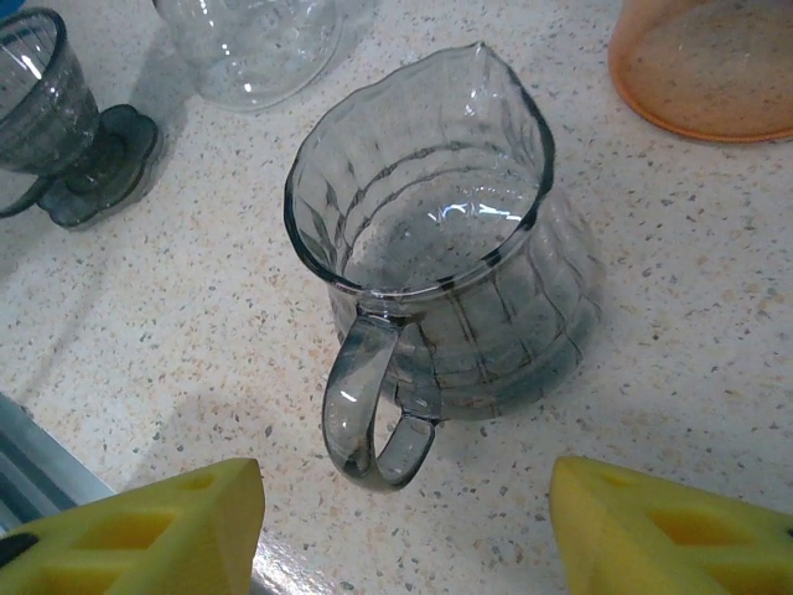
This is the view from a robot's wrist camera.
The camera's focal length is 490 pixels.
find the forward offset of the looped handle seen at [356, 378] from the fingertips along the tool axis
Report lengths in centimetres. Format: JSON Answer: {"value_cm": 3.6}
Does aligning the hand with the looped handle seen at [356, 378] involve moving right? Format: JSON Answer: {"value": false}
